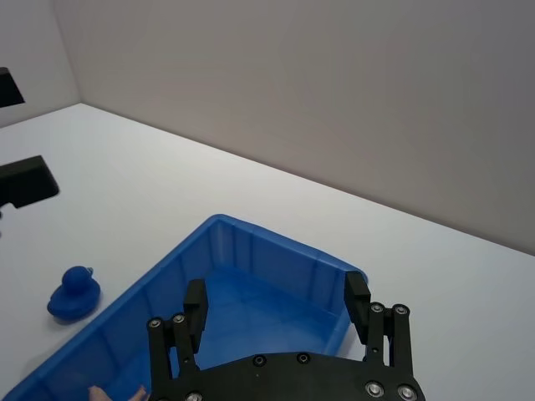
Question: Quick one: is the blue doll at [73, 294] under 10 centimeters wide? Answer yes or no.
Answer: yes

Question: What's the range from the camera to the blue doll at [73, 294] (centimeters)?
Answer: 33.0 centimeters

